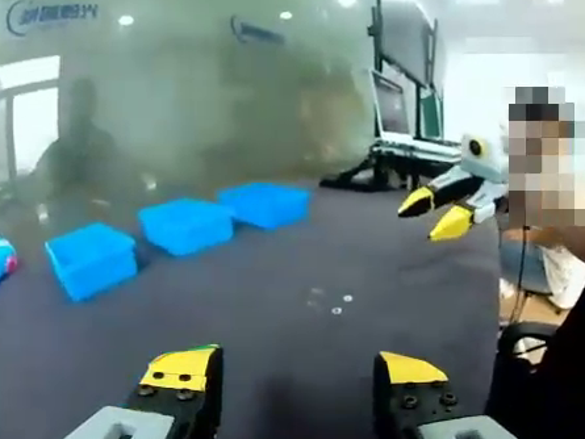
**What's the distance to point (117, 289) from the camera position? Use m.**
Estimated at 0.307 m.

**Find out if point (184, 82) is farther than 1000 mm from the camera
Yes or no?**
no

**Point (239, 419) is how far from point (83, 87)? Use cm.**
Roughly 65.4 cm.

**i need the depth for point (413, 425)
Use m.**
The depth is 0.054 m.

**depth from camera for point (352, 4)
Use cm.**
106.8 cm or so.

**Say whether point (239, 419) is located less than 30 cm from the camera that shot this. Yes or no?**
yes

